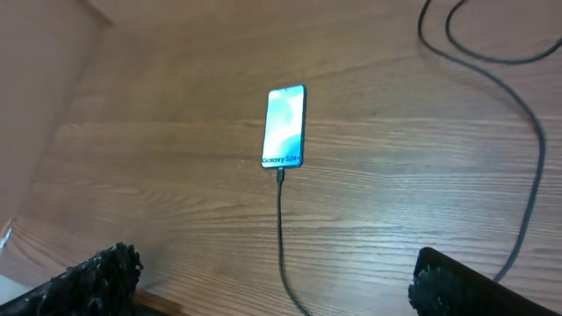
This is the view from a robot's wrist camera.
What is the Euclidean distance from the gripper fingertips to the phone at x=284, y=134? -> 41.8 cm
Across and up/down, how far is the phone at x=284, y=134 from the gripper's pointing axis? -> right: 0.8 cm, then down: 10.3 cm
